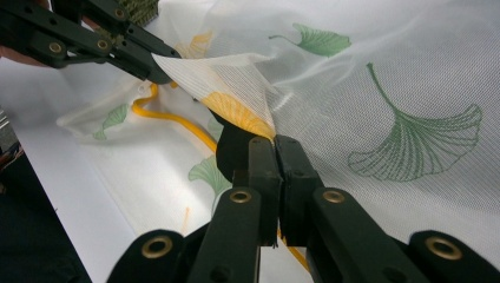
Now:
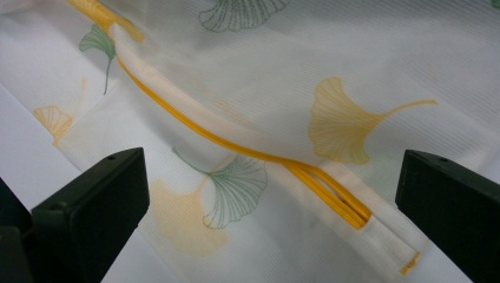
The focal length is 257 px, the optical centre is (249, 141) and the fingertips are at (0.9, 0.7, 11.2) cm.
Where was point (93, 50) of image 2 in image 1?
[200, 181]
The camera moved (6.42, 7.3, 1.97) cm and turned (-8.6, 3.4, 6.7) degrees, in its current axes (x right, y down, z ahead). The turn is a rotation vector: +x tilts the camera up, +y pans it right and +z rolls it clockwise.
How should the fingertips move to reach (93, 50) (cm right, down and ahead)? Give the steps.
In image 1: (200, 181)
Lens distortion: small
With the camera's turn undone = (200, 181) rotated by (8.6, -3.4, -6.7) degrees = (188, 149)
Disparity in y = 149 - 50 = 99 px
Pixels from centre = 149 - 141 = 8 px
Depth = (focal length · move down - pixels from centre · move ahead) / disparity = (257 · 7.3 - 8 · 1.97) / 99 = (1876.1 - 15.76) / 99 = 1860.34 / 99 = 18.8 cm
Right of the camera = (x - centre x) · depth / focal length = (93 - 249) · 18.8 / 257 = -11.4 cm
Down from the camera = (y - centre y) · depth / focal length = (50 - 141) · 18.8 / 257 = -6.7 cm
From the fingertips = (right, down, depth) - fingertips = (-11.4, -6.7, 18.8) - (0.9, 0.7, 11.2) = (-12.3, -7.4, 7.6) cm
Between the fingers? no
